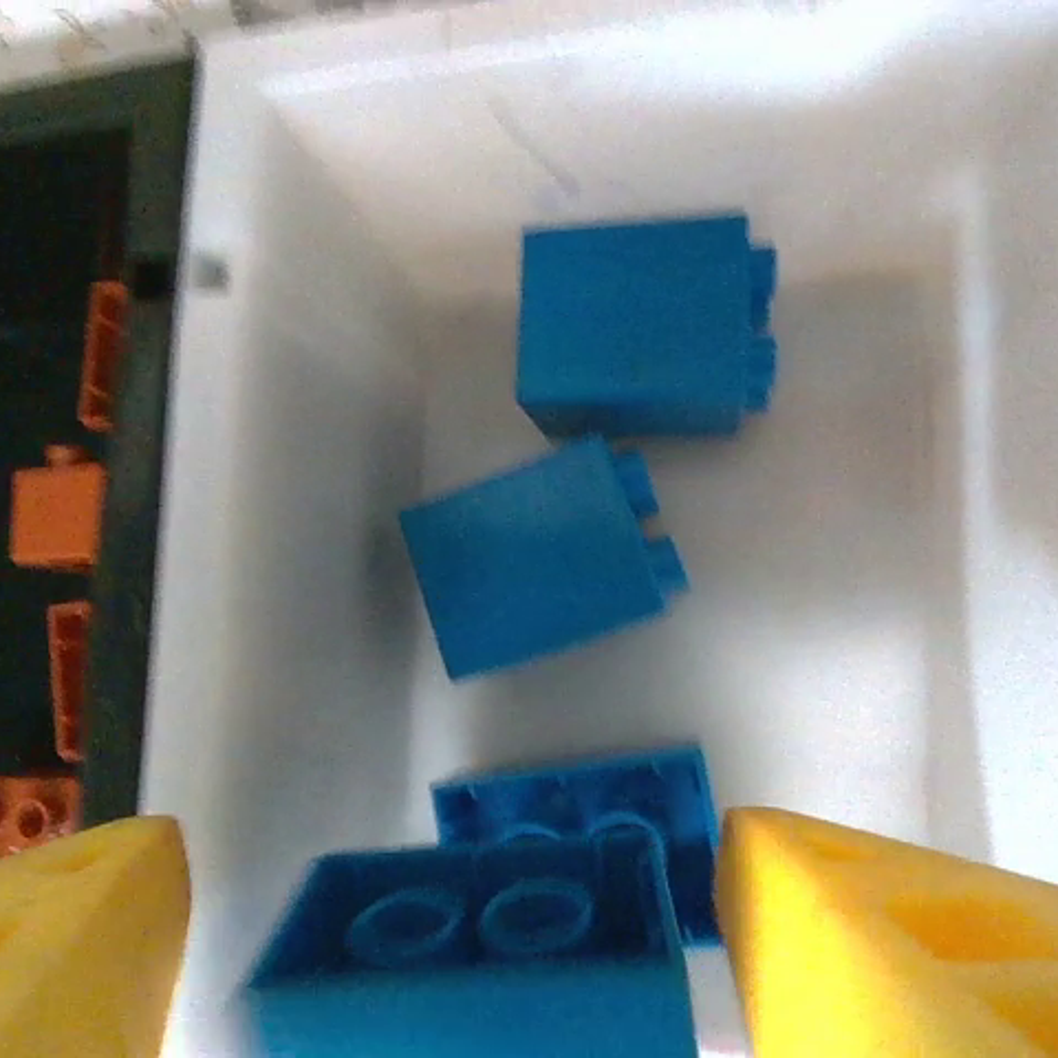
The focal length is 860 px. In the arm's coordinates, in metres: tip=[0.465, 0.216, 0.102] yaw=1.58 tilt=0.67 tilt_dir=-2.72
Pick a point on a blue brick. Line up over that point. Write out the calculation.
Blue brick: pixel (532, 560)
Where the gripper would land: (554, 787)
Gap right in the image ≈ -0.001 m
Gap up in the image ≈ 0.038 m
Image right, in the arm's axes = (cos(yaw), sin(yaw)) = (cos(1.58), sin(1.58)) = (-0.009, 1.000)
Image up, in the arm's axes = (-sin(yaw), cos(yaw)) = (-1.000, -0.009)
Move = gap right × image right + gap up × image up = -0.001 × (-0.009, 1.000) + 0.038 × (-1.000, -0.009) = (-0.038, -0.001) m
New position = tip + move = (0.465, 0.216) + (-0.038, -0.001) = (0.427, 0.215) m
Distance to move = √((-0.038)² + (-0.001)²) = 0.038 m
Lined up to begin with (within 0.02 m)? 0.038 ≥ 0.02, so no
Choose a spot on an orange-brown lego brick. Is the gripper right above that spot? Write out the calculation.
Orange-brown lego brick: pixel (67, 618)
Where the gripper would land: (554, 787)
Gap right in the image ≈ -0.102 m
Gap up in the image ≈ 0.032 m
Image right, in the arm's axes = (cos(yaw), sin(yaw)) = (cos(1.58), sin(1.58)) = (-0.009, 1.000)
Image up, in the arm's axes = (-sin(yaw), cos(yaw)) = (-1.000, -0.009)
Move = gap right × image right + gap up × image up = -0.102 × (-0.009, 1.000) + 0.032 × (-1.000, -0.009) = (-0.031, -0.102) m
New position = tip + move = (0.465, 0.216) + (-0.031, -0.102) = (0.434, 0.114) m
Distance to move = √((-0.031)² + (-0.102)²) = 0.107 m
Lined up (within 0.02 m)? 0.107 ≥ 0.02, so no
